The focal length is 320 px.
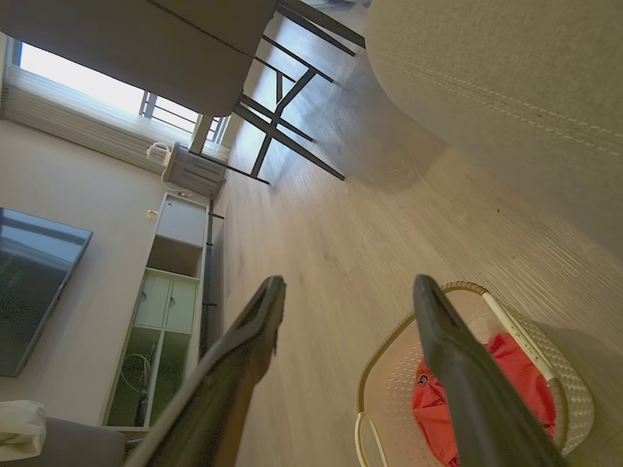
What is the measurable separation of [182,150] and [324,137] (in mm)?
1873

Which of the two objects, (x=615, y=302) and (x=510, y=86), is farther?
(x=615, y=302)

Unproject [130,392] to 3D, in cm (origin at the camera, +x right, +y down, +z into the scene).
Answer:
(-89.5, 78.7, 167.1)

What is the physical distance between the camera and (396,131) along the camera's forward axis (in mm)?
873

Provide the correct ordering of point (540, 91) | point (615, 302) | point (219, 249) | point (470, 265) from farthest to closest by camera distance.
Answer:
point (219, 249) → point (470, 265) → point (615, 302) → point (540, 91)

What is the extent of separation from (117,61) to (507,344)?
3.161 ft

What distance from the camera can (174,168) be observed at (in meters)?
2.852

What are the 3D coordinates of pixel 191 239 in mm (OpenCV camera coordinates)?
(-830, 35, 2338)

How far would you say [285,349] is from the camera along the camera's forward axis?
1.137m

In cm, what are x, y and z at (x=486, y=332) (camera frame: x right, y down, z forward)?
(24.1, 13.7, 41.7)

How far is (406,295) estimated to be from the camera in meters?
0.667

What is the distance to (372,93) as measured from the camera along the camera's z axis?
3.482 feet

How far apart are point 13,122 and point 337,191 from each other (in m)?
3.287

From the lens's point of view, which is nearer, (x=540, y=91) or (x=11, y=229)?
(x=540, y=91)

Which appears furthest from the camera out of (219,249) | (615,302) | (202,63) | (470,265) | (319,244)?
(219,249)

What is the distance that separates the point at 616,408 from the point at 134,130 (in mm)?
3419

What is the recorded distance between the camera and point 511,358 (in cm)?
37.1

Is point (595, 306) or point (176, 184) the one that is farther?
point (176, 184)

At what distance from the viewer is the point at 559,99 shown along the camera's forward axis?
0.162m

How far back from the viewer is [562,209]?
0.206 meters

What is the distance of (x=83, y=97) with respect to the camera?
9.622 feet

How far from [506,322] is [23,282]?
2.298 metres

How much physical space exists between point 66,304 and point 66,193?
1.055m
